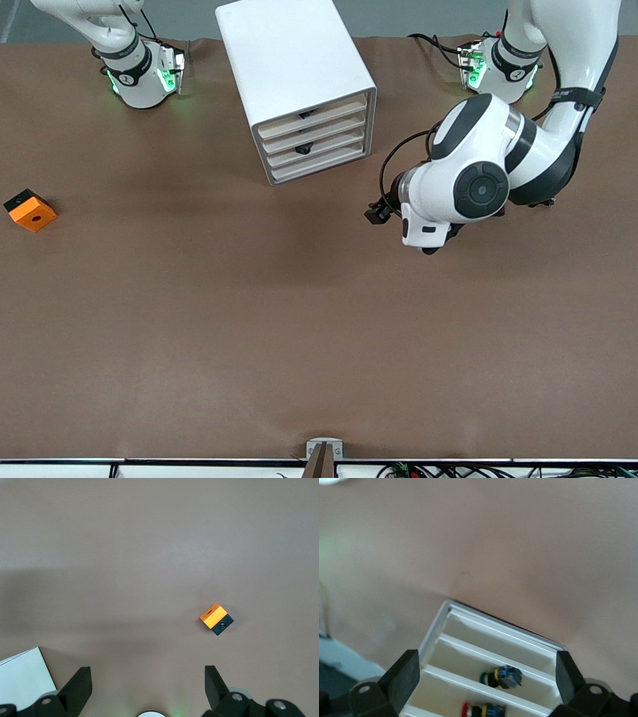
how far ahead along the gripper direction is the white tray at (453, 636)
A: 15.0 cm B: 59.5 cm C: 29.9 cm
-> C
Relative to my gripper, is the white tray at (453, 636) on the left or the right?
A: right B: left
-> B
